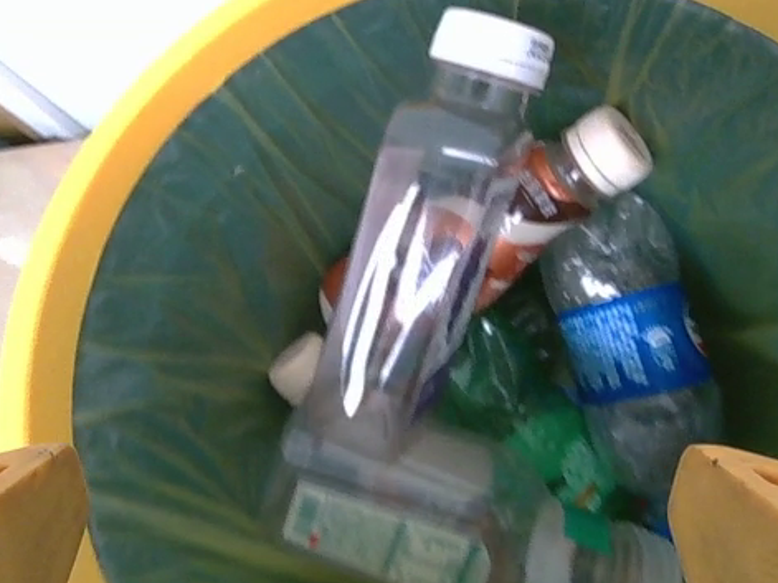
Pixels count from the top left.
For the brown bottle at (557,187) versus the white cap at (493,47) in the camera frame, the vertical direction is down.
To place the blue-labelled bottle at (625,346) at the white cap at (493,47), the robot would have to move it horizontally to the left in the image.
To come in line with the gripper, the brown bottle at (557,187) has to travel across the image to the left.
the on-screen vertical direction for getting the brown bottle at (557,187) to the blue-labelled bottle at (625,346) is down
